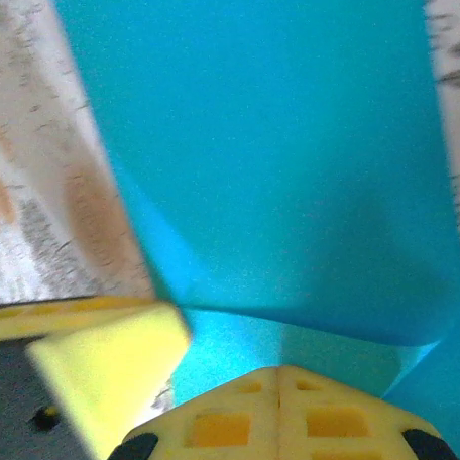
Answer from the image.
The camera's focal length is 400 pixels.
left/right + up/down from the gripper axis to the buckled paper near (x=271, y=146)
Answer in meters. 0.002 meters left, then 0.055 meters up.
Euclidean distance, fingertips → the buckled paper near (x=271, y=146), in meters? 0.056 meters.
